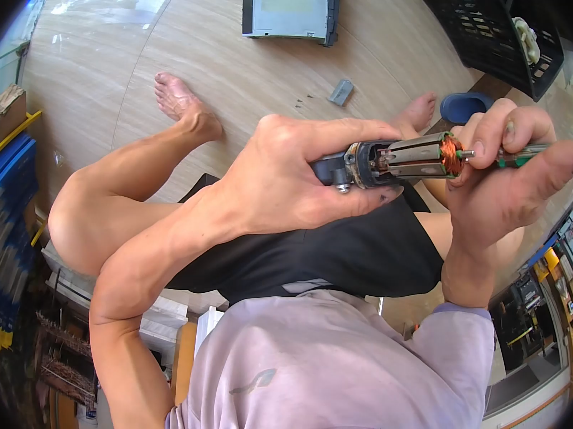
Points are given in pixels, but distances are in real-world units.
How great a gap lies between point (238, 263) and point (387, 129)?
306mm

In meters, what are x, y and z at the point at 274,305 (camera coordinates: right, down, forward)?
(-0.018, 0.141, 0.322)

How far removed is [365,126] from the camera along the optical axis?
0.13 metres

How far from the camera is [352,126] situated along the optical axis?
4.93 inches

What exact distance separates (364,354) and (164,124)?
65.5 cm

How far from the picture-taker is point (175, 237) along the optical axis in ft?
0.54

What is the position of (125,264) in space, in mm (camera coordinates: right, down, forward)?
(-156, 48, 167)

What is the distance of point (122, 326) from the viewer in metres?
0.17

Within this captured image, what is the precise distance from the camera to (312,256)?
0.37 m

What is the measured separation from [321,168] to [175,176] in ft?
1.09

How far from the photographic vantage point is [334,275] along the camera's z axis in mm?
368

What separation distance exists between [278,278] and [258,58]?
47.9 cm

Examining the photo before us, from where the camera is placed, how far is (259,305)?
0.32 metres

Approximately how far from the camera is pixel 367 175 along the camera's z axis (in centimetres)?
13.1

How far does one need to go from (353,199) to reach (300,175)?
0.130ft

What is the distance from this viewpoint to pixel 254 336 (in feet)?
0.71

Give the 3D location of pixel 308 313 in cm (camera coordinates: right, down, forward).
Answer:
(3.6, 15.7, 32.4)
